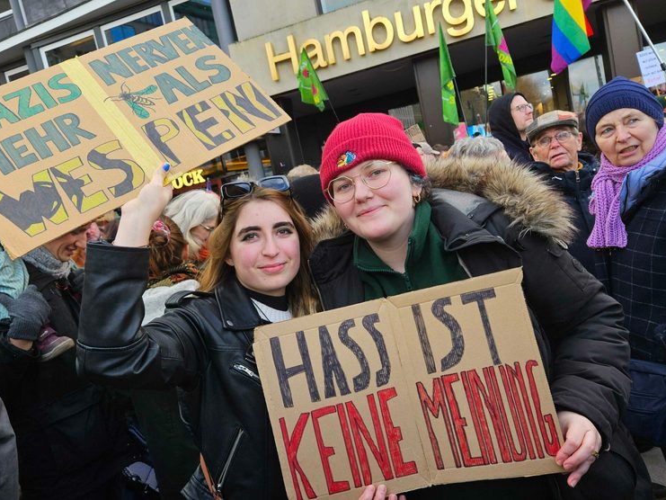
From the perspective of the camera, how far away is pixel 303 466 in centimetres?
147

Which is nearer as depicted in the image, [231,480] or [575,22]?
[231,480]

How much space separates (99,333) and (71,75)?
0.99 meters

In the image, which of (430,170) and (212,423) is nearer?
(212,423)

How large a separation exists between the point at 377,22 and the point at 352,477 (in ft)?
37.4

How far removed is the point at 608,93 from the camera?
2588mm

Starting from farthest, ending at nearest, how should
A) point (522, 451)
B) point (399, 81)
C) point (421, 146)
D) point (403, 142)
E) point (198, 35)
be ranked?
point (399, 81) → point (421, 146) → point (198, 35) → point (403, 142) → point (522, 451)

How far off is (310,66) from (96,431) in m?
6.98

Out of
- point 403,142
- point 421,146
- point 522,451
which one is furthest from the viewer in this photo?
point 421,146

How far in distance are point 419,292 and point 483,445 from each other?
43 centimetres

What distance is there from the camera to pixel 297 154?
1472 cm

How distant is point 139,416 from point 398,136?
175 centimetres

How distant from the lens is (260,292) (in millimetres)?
1836

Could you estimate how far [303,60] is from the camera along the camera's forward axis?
8.62 metres

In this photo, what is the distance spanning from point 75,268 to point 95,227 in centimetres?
26

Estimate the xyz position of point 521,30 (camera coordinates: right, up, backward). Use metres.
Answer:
(3.83, 4.48, -11.65)

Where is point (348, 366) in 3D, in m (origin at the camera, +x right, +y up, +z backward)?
(0.04, -0.31, -1.51)

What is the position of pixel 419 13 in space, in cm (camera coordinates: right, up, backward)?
(169, 467, -1115)

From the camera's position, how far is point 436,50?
1160 centimetres

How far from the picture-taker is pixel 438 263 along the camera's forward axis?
1.77 metres

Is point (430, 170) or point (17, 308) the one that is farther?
point (17, 308)

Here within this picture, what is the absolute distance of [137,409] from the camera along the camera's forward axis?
99.5 inches

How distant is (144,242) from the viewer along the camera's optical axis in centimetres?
147
